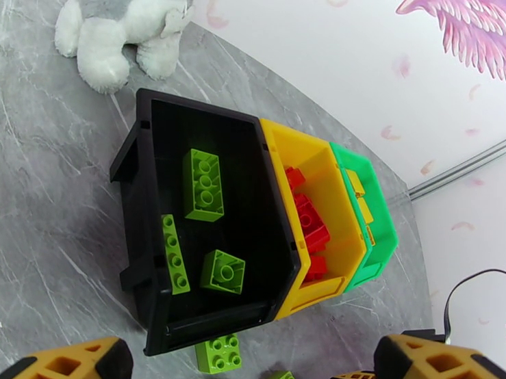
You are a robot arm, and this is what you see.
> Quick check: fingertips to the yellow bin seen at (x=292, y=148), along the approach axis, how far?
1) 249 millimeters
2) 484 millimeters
1
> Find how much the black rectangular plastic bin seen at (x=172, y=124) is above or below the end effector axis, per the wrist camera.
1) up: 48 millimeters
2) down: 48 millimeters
1
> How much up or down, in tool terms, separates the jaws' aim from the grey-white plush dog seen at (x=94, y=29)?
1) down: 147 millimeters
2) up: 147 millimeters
2
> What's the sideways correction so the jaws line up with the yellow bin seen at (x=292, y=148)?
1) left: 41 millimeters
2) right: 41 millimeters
2
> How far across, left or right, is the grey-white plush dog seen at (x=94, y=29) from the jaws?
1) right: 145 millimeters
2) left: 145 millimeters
2
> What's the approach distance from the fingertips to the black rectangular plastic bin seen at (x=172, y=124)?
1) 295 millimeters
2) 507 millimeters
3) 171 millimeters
3
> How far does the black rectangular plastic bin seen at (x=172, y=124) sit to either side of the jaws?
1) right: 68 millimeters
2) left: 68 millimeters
2
